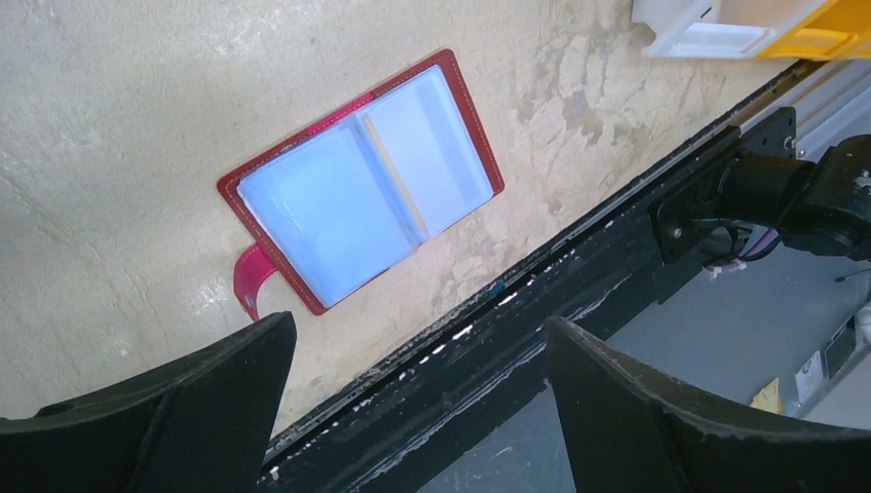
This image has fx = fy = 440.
to reach the red card holder at (261,261) do the jaws go right? Answer yes or no.
Answer: No.
fingertips to the red card holder at (261,261), forward component along the tool axis only, in inches? Just the number.
Answer: 3.5
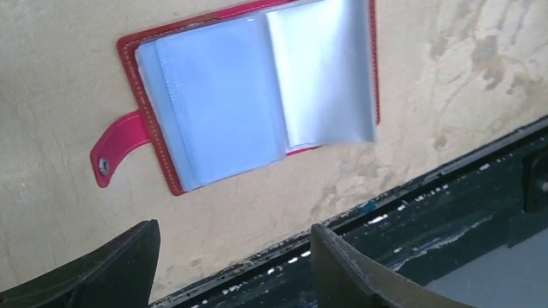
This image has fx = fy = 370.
fingertips to the card holder at (251,75), forward component along the tool axis only, in inches? Just the number.
Answer: 4.3
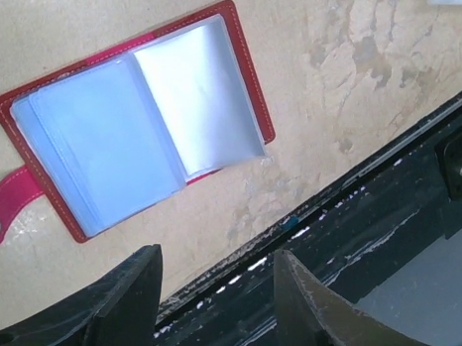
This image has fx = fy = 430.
fingertips to the dark red card holder at (15,191), forward component along the tool axis only, in inches? Just the number.
Answer: 3.2
